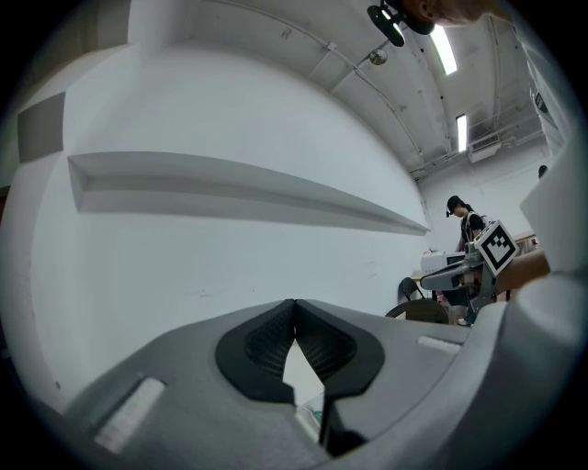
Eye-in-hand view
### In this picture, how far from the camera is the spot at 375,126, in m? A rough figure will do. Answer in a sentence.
The distance between the lens and the spot at 375,126 is 1.90 m.

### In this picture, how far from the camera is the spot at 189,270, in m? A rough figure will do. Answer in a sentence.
The distance between the lens and the spot at 189,270 is 0.42 m.

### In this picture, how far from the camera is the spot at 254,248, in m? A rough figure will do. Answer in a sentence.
The distance between the lens and the spot at 254,248 is 0.57 m.

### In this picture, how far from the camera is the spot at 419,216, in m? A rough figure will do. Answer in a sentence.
The distance between the lens and the spot at 419,216 is 2.19 m.

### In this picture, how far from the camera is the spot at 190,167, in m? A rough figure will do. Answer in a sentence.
The distance between the lens and the spot at 190,167 is 0.41 m.

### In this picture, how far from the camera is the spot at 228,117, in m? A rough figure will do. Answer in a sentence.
The distance between the lens and the spot at 228,117 is 0.46 m.

